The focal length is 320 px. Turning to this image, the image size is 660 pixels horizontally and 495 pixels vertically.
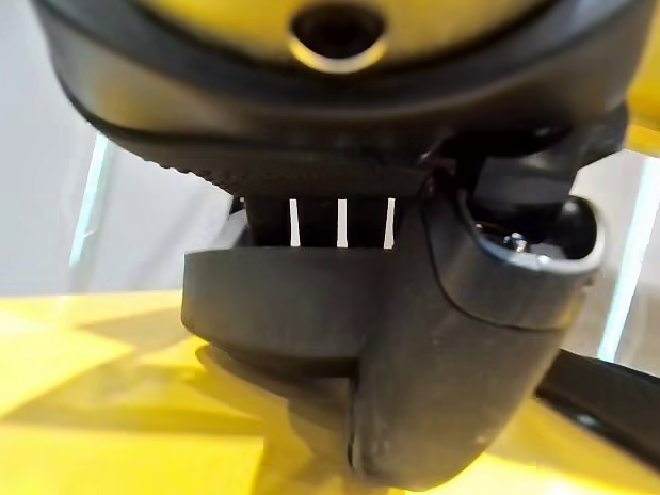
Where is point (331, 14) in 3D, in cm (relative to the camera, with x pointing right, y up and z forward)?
(0.0, 3.0, 4.2)

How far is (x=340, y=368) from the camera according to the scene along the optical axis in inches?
3.46

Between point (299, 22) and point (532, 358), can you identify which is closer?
point (299, 22)

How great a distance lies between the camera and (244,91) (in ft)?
0.16

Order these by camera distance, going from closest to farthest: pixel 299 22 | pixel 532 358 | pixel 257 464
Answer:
pixel 299 22 < pixel 532 358 < pixel 257 464

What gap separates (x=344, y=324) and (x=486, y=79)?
0.06 metres

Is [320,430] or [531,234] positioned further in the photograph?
[320,430]

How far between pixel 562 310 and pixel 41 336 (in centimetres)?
17.3

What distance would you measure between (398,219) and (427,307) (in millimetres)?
22

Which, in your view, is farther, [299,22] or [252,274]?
[252,274]

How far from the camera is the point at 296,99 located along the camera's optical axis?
0.165ft

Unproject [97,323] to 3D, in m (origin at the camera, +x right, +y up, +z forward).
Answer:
(-0.104, -0.034, 0.148)

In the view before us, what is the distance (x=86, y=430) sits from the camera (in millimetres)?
91

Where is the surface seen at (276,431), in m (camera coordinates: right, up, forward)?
(-0.017, -0.059, 0.103)

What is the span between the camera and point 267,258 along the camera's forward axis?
9.6 cm

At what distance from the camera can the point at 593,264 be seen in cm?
5.6

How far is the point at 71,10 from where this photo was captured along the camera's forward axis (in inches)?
1.60

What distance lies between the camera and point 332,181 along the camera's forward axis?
0.07 metres

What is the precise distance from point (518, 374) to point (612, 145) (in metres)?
0.05

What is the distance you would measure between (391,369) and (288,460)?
0.05 metres

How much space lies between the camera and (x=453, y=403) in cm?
7.1

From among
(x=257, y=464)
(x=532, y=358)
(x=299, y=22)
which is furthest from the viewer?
(x=257, y=464)

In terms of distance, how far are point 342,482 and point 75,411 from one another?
0.266ft
